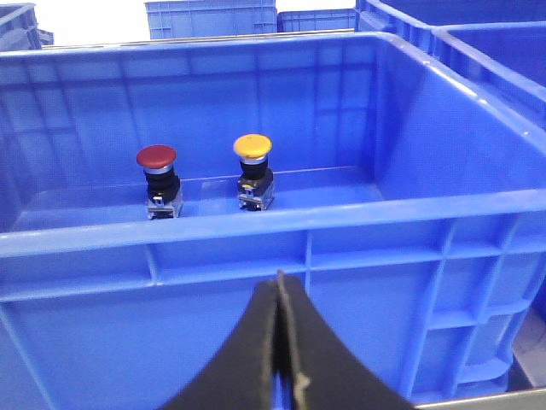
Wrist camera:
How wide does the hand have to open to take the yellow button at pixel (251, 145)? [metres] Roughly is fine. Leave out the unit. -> 0.04
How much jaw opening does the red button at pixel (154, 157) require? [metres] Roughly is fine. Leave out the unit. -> 0.04
